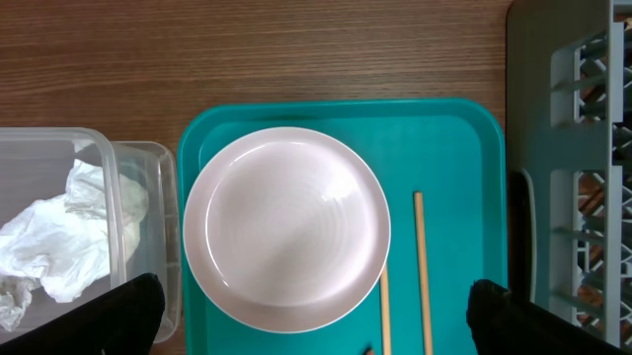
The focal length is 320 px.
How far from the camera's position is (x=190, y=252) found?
28.9 cm

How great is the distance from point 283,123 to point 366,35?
11.7cm

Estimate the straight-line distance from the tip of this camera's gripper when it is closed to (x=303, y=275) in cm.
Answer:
22.0

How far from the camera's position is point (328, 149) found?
0.297m

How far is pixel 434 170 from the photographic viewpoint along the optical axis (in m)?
0.310

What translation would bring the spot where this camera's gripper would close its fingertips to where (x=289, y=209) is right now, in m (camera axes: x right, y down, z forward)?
(-0.025, -0.004, 0.210)

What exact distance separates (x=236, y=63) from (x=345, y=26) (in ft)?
0.363

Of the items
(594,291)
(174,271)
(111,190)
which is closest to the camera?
(111,190)

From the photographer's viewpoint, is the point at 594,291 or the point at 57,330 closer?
the point at 57,330

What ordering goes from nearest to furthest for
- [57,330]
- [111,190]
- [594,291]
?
[57,330] < [111,190] < [594,291]

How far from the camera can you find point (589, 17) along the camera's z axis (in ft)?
0.737

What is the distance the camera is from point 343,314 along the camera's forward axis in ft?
0.951

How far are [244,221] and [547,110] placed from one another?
28.0cm

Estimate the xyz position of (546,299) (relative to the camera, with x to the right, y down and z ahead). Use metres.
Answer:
(0.193, 0.102, 0.267)

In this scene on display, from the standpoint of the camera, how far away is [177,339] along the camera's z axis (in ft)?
1.013

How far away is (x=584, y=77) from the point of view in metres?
0.241

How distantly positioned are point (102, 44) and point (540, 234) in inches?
17.15

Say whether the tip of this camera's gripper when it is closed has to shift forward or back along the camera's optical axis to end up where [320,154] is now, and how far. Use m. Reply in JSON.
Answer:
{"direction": "forward", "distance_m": 0.206}

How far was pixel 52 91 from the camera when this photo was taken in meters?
0.304

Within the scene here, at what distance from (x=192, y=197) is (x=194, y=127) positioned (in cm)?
6.3

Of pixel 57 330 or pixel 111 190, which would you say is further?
pixel 111 190

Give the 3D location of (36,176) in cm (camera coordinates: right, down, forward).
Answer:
(-26.6, -0.2, 30.0)

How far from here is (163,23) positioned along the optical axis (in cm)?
30.5

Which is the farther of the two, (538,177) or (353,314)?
(353,314)

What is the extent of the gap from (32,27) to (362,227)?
0.367 metres

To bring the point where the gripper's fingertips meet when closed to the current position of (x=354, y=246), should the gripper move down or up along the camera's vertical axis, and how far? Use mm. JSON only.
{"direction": "down", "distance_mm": 31}

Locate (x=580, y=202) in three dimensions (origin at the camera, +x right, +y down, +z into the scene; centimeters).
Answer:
(20.9, 1.9, 25.2)
